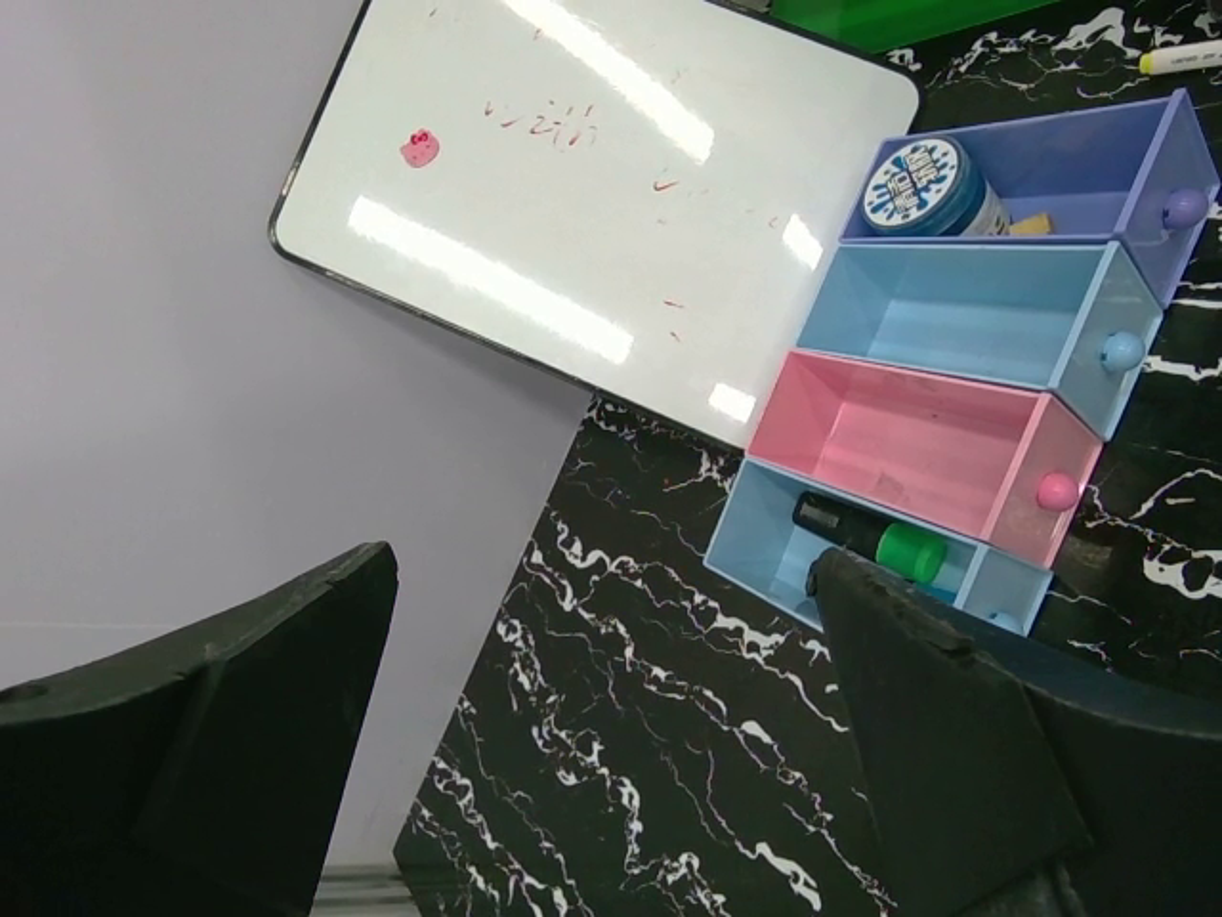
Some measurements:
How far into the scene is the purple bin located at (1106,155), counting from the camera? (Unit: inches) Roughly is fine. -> approximately 15 inches
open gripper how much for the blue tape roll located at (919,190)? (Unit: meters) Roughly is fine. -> approximately 0.07 meters
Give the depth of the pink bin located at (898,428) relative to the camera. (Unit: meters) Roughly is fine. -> approximately 0.47 meters
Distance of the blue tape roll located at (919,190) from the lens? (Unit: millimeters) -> approximately 434 millimeters
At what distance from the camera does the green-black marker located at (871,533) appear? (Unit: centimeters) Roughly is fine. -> approximately 45 centimeters
